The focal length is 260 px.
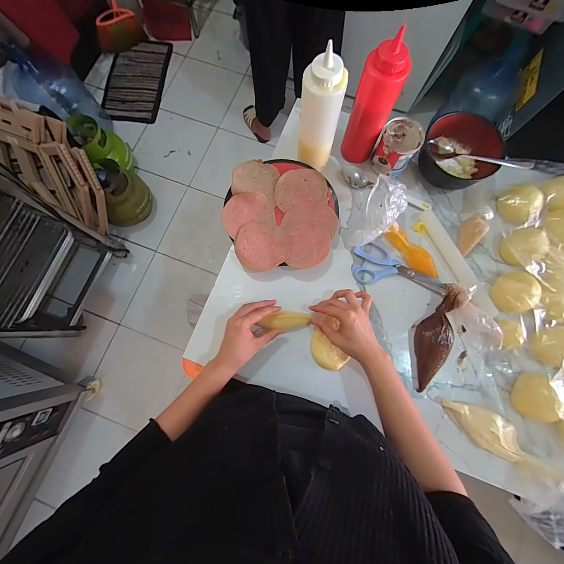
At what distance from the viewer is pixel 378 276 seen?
49.4 centimetres

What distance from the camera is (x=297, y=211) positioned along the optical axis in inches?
20.72

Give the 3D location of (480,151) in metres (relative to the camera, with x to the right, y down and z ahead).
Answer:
(0.396, -0.260, 0.524)

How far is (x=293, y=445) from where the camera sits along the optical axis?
0.788 ft

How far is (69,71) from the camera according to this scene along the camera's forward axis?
4.171 ft

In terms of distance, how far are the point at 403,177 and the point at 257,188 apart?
0.301m

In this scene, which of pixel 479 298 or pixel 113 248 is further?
pixel 113 248

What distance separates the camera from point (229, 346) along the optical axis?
42.2 centimetres

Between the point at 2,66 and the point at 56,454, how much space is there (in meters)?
1.653

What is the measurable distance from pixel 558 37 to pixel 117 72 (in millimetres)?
2223

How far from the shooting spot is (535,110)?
3.518ft

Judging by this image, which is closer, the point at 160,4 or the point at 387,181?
the point at 387,181

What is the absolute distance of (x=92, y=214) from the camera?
1.179 metres

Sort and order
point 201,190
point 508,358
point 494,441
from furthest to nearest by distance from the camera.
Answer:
point 201,190, point 508,358, point 494,441

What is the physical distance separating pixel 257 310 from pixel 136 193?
1.177 metres

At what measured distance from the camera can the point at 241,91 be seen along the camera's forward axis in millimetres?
1572

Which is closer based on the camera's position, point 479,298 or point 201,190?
point 479,298

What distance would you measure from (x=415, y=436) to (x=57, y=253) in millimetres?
1297

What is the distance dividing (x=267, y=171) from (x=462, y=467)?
24.84 inches

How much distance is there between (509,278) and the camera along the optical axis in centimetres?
47.3

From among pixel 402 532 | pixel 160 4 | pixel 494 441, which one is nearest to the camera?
pixel 402 532

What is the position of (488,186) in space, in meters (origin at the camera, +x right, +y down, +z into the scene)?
(0.414, -0.191, 0.527)

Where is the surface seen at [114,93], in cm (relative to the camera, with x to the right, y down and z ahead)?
(-103.8, -116.8, 162.6)
